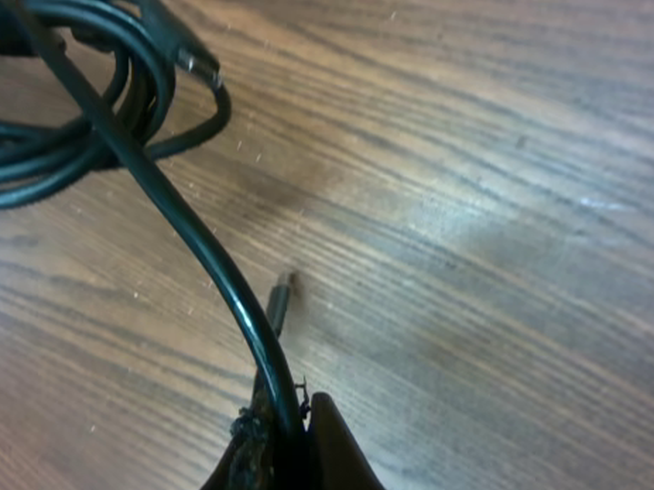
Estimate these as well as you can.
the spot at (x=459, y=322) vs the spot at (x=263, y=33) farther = spot at (x=263, y=33)
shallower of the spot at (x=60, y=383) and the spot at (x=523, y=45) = spot at (x=523, y=45)
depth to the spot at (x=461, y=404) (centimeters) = 19.1
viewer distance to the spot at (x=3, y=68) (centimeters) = 28.1
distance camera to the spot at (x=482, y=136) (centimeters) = 19.1
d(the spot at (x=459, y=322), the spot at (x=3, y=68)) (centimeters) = 31.2
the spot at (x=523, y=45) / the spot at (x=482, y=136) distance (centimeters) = 3.9
